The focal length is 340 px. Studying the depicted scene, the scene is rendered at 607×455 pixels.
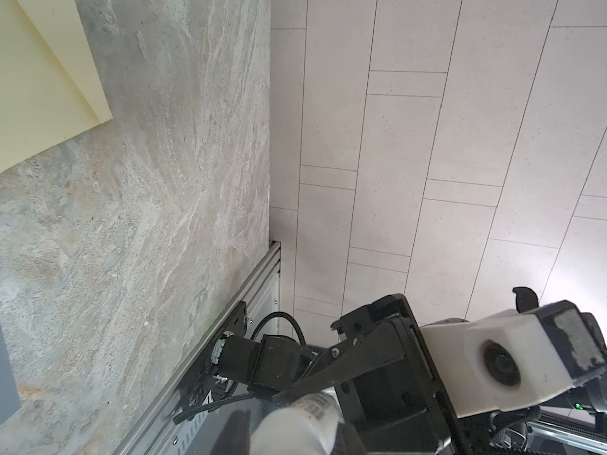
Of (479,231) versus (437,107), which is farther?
(479,231)

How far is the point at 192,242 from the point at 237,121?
0.192 meters

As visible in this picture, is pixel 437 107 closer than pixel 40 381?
No

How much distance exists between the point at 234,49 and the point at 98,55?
0.244 m

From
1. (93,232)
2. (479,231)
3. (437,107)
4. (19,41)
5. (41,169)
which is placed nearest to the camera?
(19,41)

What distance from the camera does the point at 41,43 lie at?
21.3cm

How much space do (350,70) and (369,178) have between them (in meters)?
0.196

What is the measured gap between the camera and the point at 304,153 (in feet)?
2.363

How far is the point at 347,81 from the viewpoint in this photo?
0.651 m

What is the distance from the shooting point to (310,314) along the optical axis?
864mm

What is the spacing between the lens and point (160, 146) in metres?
0.348

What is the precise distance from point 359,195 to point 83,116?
55.1 cm

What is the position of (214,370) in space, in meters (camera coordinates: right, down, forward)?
(-0.138, 0.205, 0.507)

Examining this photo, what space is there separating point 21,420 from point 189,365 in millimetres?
239

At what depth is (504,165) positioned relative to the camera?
63.6 cm

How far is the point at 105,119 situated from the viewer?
0.887 ft

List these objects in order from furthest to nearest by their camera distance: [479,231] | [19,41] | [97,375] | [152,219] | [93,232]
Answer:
[479,231], [152,219], [97,375], [93,232], [19,41]

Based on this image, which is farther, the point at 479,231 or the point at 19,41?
the point at 479,231

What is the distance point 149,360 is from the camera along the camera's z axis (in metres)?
0.376

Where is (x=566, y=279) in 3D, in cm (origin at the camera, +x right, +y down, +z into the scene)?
(49.8, 9.4, 67.9)

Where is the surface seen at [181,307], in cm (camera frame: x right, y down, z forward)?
(-16.1, 9.8, 42.8)

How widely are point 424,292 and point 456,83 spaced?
398 mm

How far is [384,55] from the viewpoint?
0.621 metres
